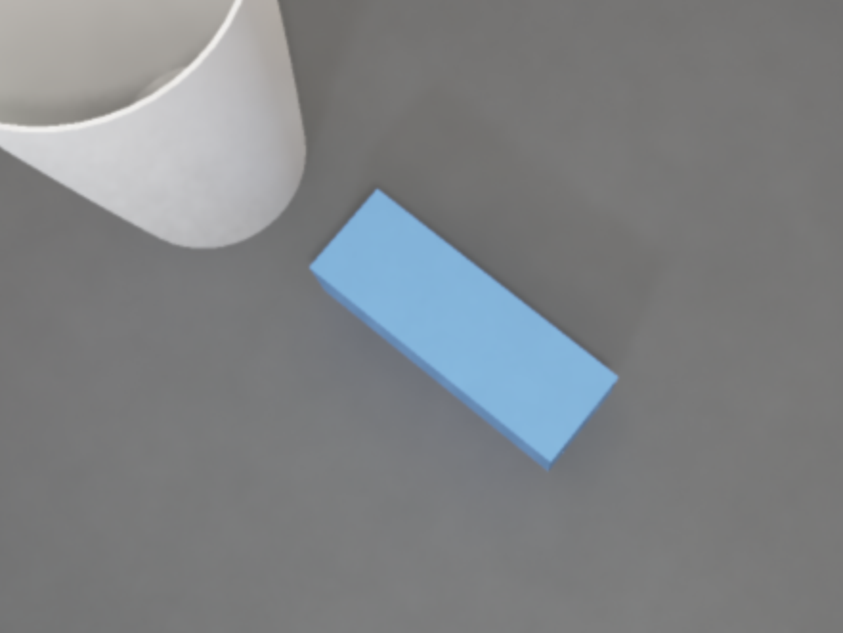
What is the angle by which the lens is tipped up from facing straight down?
Around 13°.
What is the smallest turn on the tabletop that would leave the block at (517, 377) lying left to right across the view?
Around 40°.
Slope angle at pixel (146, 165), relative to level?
Around 85°.
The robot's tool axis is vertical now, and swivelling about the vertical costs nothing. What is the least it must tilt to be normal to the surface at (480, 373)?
Around 0°.
